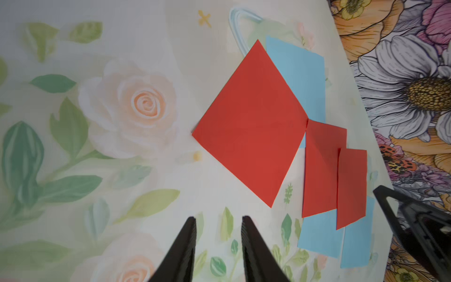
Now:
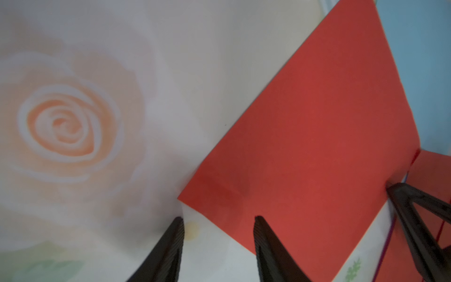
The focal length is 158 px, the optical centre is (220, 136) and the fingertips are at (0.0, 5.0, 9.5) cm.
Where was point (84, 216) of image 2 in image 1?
[153, 143]
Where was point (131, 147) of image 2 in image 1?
[171, 113]
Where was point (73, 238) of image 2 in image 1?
[148, 154]
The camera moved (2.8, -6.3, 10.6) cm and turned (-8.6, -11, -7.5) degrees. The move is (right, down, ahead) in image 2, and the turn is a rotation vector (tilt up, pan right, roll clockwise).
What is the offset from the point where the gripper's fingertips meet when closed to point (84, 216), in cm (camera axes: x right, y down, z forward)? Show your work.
Same point in image 1: (153, 143)
Lens distortion: small
With the camera's turn undone = (153, 143) rotated by (8.6, 11, 7.5) degrees = (187, 113)
Disparity in x = 187 - 84 = 103 px
Pixels from centre = 187 - 220 = -33 px
Depth = (focal length × move right - pixels from centre × move ahead) / disparity = (158 × 2.8 - (-33) × 10.6) / 103 = (442.4 - (-349.8)) / 103 = 792.2 / 103 = 7.7 cm
Right of the camera ≈ -6.6 cm
Down from the camera ≈ 3.6 cm
From the fingertips = (right, down, depth) - fingertips = (-6.6, 3.6, 7.7) - (0.0, 5.0, 9.5) = (-6.6, -1.4, -1.8) cm
Between the fingers? no
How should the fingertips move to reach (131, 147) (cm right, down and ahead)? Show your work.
Same point in image 1: (171, 113)
Lens distortion: small
With the camera's turn undone = (171, 113) rotated by (8.6, 11, 7.5) degrees = (206, 85)
Disparity in x = 206 - 131 = 75 px
Pixels from centre = 206 - 220 = -14 px
Depth = (focal length × move right - pixels from centre × move ahead) / disparity = (158 × 2.8 - (-14) × 10.6) / 75 = (442.4 - (-148.4)) / 75 = 590.8 / 75 = 7.9 cm
Right of the camera = (x - centre x) × depth / focal length = (131 - 220) × 7.9 / 158 = -4.5 cm
Down from the camera = (y - centre y) × depth / focal length = (147 - 136) × 7.9 / 158 = 0.6 cm
From the fingertips = (right, down, depth) - fingertips = (-4.5, 0.6, 7.9) - (0.0, 5.0, 9.5) = (-4.5, -4.4, -1.6) cm
Between the fingers? no
